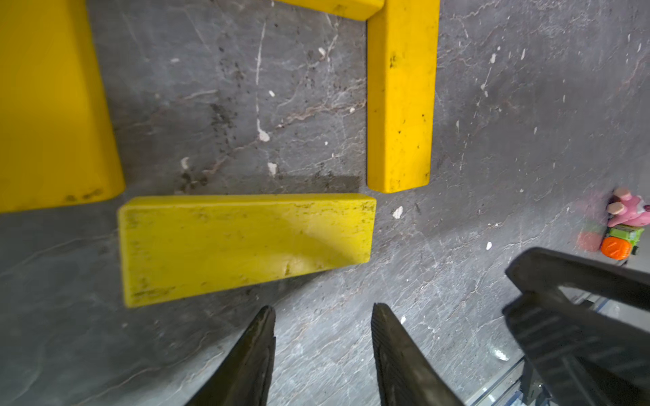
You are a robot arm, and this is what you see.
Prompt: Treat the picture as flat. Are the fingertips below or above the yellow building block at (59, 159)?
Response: The fingertips appear below the yellow building block at (59, 159) in the picture.

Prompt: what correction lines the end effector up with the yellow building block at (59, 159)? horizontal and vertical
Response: For a straight-on approach to the yellow building block at (59, 159), shift the end effector 62 mm to the left and 71 mm up.

